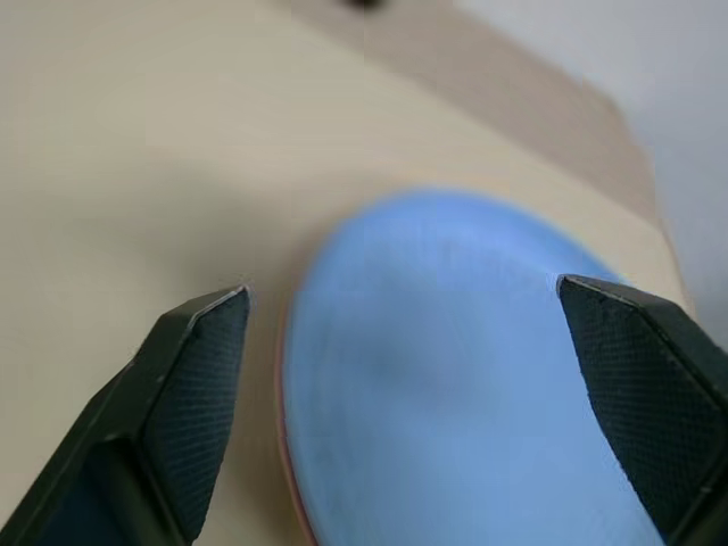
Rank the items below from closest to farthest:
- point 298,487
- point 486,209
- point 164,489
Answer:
point 164,489 < point 298,487 < point 486,209

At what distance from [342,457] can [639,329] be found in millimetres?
96

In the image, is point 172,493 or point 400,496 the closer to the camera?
point 172,493

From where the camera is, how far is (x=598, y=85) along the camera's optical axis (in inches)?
19.81

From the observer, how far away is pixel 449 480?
0.509 ft

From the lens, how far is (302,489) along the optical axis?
0.399 feet

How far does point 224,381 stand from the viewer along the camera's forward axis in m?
0.082

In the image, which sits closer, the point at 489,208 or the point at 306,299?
the point at 306,299

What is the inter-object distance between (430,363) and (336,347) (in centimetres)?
4.3

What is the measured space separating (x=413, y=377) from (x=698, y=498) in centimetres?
11.5

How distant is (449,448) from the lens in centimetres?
16.2

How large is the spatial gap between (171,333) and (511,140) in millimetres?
342

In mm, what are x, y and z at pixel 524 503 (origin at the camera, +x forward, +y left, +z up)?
(162, -60, -85)

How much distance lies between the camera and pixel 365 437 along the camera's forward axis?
0.149 m

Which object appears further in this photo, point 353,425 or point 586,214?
point 586,214

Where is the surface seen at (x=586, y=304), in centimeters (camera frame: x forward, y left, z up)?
(9.2, -4.6, -0.7)

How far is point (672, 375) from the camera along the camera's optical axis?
0.214ft

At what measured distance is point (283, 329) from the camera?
171 mm

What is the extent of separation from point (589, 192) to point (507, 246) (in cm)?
17.5

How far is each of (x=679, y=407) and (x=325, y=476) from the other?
0.095 m

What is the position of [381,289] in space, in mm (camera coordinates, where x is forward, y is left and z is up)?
(187, -9, -8)

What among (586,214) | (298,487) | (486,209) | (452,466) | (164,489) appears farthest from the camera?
(586,214)

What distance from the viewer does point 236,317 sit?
0.091 metres
